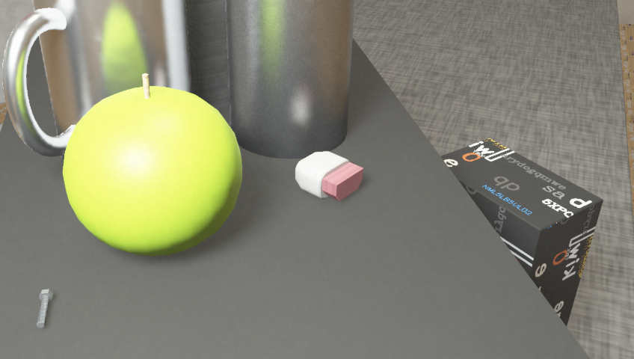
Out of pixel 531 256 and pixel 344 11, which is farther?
pixel 531 256

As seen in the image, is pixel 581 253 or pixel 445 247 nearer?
pixel 445 247

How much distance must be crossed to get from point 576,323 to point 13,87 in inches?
18.93

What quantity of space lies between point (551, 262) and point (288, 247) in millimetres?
198

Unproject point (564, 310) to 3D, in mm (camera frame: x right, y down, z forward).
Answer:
(171, 91, 489)

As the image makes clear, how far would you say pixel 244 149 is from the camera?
1.333 feet

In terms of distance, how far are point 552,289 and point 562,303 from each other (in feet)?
0.09

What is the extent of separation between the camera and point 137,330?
279mm

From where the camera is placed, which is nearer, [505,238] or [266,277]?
[266,277]

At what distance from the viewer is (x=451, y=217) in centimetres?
35.3

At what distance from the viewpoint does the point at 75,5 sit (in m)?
0.32

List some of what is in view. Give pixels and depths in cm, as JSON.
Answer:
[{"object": "plug", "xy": [328, 175], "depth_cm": 35.8}]

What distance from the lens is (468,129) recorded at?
0.89 metres

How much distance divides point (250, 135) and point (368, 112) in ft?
0.30

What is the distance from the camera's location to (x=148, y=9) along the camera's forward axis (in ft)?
1.09

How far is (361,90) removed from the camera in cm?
48.0

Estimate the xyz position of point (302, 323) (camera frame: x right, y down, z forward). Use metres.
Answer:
(-0.006, 0.058, 0.286)

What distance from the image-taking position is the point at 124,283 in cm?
30.3
